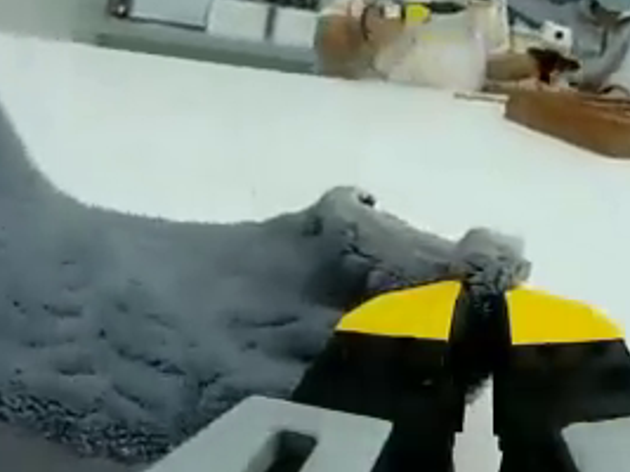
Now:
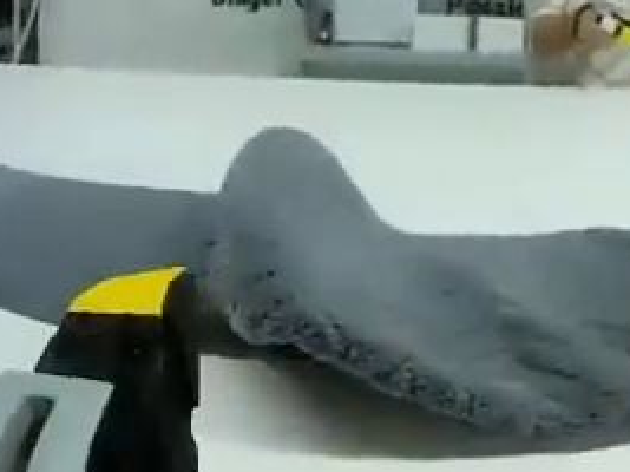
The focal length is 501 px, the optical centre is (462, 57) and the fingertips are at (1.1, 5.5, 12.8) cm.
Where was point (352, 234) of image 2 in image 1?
out of view
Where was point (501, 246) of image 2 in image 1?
[171, 228]
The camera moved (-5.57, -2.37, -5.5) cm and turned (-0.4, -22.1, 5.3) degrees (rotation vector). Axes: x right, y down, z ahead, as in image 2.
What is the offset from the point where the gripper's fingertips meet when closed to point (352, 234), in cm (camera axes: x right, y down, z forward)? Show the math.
Same point in image 1: out of view, so can't triangulate
Depth by eye ≈ 24.4 cm
Right of the camera ≈ -5.7 cm
Down from the camera ≈ 9.2 cm
From the fingertips = (right, down, depth) − fingertips = (-5.7, 9.2, 24.4) − (1.1, 5.5, 12.8) = (-6.8, 3.7, 11.6) cm
If I closed now, would that point be between the fingertips? no
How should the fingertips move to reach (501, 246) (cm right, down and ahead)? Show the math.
Same point in image 1: (171, 228)
Lens distortion: too large to triangulate
Depth by eye ≈ 29.1 cm
Right of the camera ≈ 2.4 cm
Down from the camera ≈ 11.6 cm
From the fingertips = (right, down, depth) − fingertips = (2.4, 11.6, 29.1) − (1.1, 5.5, 12.8) = (1.3, 6.1, 16.3) cm
If I closed now, would that point be between the fingertips? no
